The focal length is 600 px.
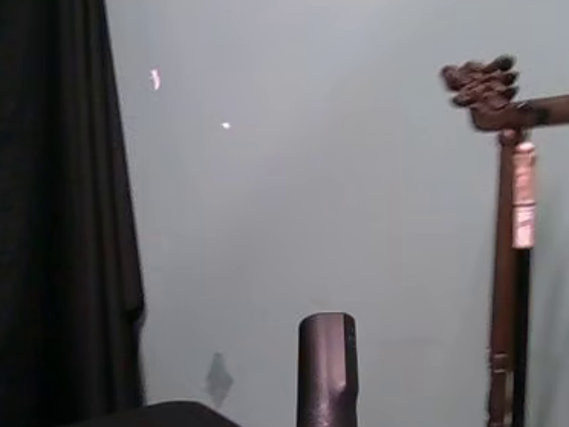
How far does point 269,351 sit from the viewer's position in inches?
26.70

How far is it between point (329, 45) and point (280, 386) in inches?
14.41

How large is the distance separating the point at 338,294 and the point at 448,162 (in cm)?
17.6

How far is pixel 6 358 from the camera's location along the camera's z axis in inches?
34.13

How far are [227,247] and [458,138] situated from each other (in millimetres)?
351

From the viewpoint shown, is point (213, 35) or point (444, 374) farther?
point (213, 35)

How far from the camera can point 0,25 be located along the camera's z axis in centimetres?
86.4

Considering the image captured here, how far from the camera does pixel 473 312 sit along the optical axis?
1.553 feet

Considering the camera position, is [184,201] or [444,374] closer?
[444,374]

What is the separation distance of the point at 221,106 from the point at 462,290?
15.59 inches

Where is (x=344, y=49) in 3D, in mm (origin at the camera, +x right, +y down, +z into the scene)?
(57, -153, 581)

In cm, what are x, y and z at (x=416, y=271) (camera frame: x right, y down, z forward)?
(11.6, 5.1, 51.9)

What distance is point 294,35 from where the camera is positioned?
63.9 centimetres

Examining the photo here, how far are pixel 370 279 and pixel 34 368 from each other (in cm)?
59.1

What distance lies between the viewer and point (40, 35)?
2.955ft

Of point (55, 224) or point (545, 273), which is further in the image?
point (55, 224)

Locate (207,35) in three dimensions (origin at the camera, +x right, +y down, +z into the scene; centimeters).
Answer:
(-9.5, -21.7, 77.1)

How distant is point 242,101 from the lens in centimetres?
71.3

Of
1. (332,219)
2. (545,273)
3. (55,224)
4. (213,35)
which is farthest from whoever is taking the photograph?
(55,224)

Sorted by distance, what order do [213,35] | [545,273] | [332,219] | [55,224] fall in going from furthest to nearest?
[55,224] > [213,35] > [332,219] > [545,273]

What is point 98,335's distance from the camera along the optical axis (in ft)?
2.89

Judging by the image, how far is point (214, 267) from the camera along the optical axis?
76.8 centimetres

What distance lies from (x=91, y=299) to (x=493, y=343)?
68.3 cm
